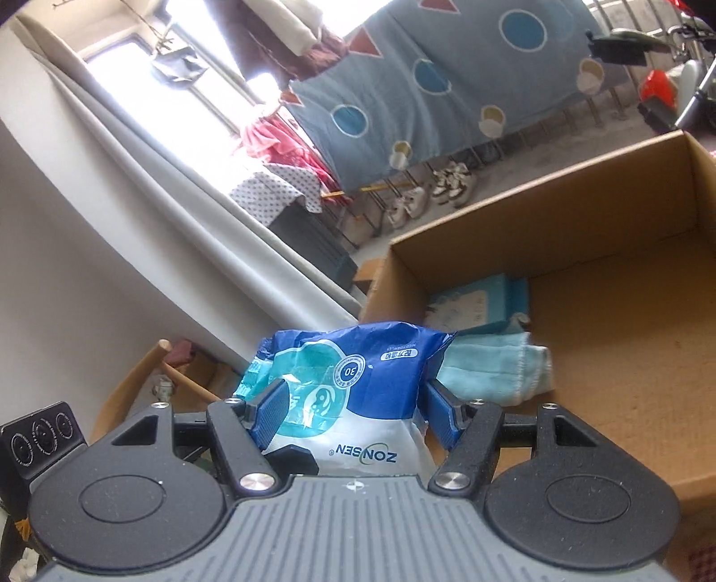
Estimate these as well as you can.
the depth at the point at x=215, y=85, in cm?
186.9 cm
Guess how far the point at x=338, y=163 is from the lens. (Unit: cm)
188.8 cm
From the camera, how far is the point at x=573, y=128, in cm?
120.6 cm
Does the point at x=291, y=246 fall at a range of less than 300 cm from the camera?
Yes
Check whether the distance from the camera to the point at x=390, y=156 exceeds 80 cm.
Yes
